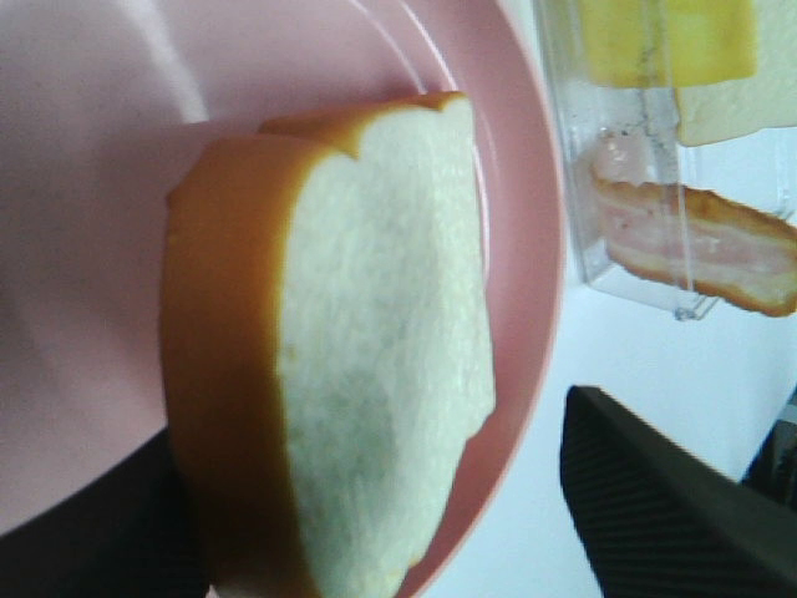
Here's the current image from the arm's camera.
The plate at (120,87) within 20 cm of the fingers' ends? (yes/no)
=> yes
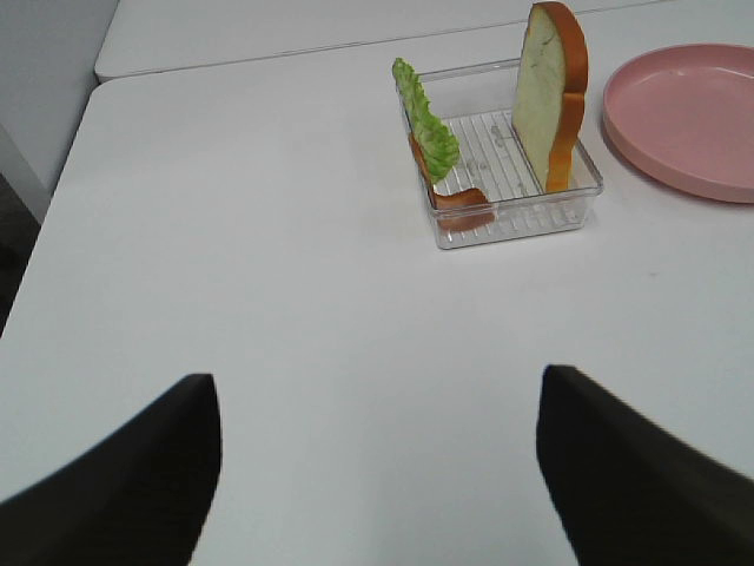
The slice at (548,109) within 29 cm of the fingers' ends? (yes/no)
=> no
